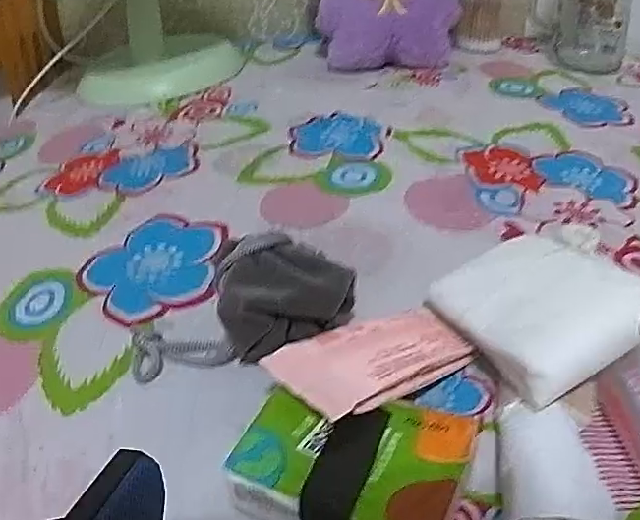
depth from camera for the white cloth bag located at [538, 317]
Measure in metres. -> Somewhere near 0.22 metres.
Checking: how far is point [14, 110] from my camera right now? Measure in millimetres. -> Close to 655 millimetres.
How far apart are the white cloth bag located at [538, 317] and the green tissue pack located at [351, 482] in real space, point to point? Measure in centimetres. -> About 10 centimetres, straight-line.
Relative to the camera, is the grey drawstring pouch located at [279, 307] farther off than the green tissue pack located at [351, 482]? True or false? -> True
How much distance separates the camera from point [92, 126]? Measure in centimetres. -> 50 centimetres, roughly.
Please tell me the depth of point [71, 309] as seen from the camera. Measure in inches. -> About 12 inches.
